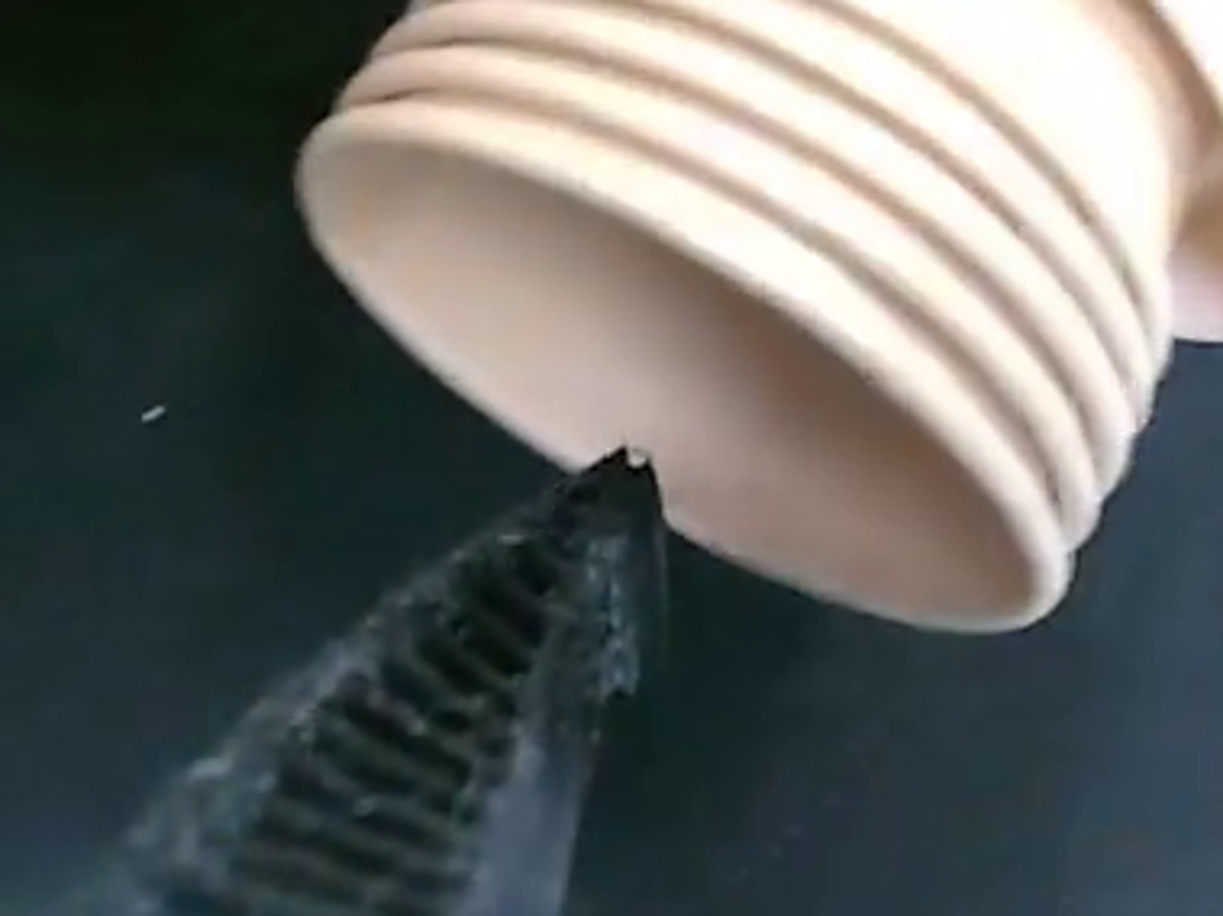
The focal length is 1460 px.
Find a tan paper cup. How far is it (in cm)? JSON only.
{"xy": [579, 282], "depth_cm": 14.7}
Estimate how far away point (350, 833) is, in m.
0.09
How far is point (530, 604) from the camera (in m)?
0.11
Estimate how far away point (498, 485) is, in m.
0.17
